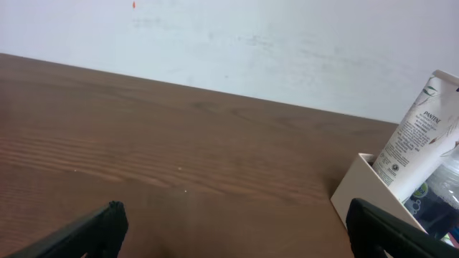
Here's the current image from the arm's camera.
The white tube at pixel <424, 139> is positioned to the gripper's right.
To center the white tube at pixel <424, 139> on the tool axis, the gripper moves 20 centimeters to the right and 4 centimeters down.
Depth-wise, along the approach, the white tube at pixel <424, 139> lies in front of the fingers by 14 centimeters.
